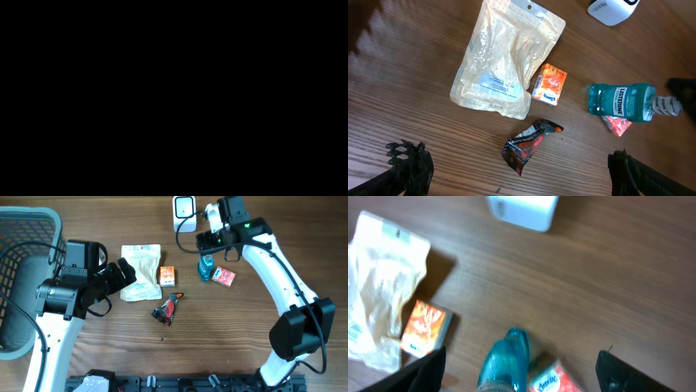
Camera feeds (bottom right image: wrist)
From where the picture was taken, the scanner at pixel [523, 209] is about 0.232 m away.
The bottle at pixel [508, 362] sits 0.132 m from the camera.
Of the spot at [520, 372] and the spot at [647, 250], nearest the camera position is the spot at [520, 372].
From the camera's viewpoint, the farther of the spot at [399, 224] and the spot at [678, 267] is the spot at [399, 224].
